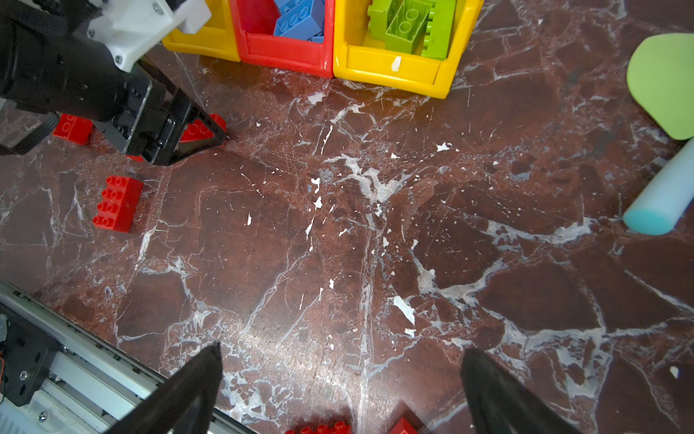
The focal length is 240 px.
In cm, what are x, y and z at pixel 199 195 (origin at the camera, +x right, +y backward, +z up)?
(-17.1, -30.3, 2.7)

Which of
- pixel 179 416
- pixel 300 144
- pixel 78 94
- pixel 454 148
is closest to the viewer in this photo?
pixel 179 416

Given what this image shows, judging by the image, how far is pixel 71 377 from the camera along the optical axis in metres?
0.29

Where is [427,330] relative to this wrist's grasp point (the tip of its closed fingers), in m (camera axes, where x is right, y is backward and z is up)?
(0.084, -0.131, -0.046)

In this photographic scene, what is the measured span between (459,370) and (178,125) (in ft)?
1.06

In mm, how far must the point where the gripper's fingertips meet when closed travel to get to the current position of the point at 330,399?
174

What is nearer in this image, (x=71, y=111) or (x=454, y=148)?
(x=71, y=111)

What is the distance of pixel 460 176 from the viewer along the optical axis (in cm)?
24.7

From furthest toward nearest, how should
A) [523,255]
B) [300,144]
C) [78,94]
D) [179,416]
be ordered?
[300,144]
[523,255]
[78,94]
[179,416]

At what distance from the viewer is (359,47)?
0.24 m

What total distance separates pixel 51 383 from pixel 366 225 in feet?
1.35

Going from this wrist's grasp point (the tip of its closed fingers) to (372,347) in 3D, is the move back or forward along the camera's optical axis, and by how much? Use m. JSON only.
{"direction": "forward", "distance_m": 0.137}

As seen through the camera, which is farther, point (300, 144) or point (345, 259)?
point (300, 144)

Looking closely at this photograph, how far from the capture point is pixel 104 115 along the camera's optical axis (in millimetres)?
201

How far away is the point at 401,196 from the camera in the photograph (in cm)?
25.4

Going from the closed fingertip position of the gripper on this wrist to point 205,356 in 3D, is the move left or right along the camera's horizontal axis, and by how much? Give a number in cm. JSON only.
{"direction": "left", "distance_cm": 4.5}

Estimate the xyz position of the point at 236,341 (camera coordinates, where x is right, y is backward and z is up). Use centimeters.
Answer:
(-10.6, -25.8, -12.1)

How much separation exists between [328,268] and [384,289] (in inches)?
2.33

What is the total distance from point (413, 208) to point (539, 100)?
0.16m

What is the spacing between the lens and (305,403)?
23.4 cm

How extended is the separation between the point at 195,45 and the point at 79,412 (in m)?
0.42

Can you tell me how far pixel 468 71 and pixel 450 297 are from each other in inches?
8.89

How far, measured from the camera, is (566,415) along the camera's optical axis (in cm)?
19.5

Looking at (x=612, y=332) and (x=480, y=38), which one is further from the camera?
(x=480, y=38)

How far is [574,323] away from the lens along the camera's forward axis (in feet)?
0.67

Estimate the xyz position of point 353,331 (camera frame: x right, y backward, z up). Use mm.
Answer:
(16, -238, -103)

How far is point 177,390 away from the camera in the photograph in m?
0.07
